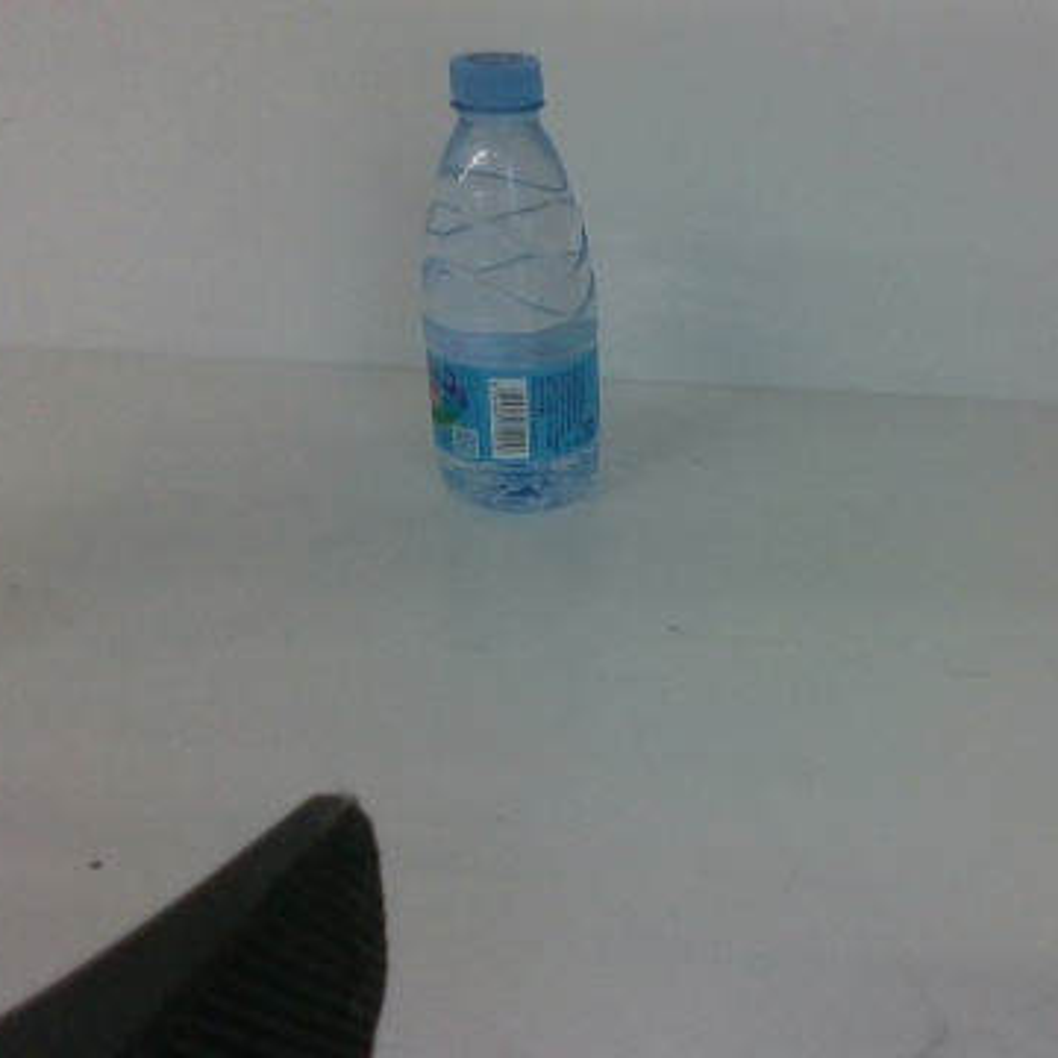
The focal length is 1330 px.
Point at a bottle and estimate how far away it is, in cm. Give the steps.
Location: (509, 289)
Edge pixels: (426, 284), (593, 278)
Size in the image = √((593 - 426)² + (284 - 278)²) = 167 px
Actual size ≈ 6.2 cm
Distance from the camera = focal length · actual size / size in the image = 1330 · 6.2 / 167 = 49.4 cm
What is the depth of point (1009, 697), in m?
0.426
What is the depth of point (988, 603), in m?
0.479
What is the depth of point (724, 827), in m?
0.364
